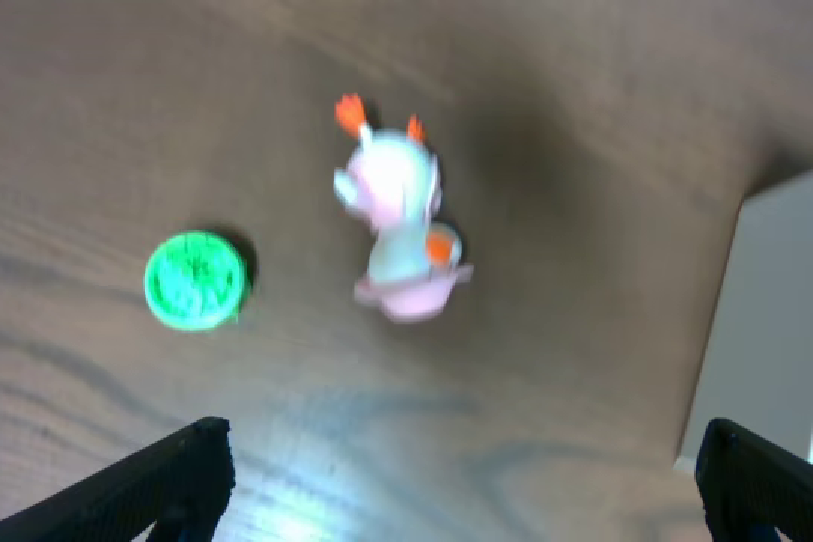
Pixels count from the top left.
Query: If the camera were centred on the pink duck toy seen at (386, 187) and should pan to centre the green round toy seen at (194, 273), which pan direction would be an error, left or right? Return JSON.
Result: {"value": "right"}
Query: Taking error as where the robot ended minus where it should be, in image x increasing rightward: if it should be at the pink duck toy seen at (386, 187) but ended at the green round toy seen at (194, 273), is the error positive or negative? Return JSON.
Result: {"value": "negative"}
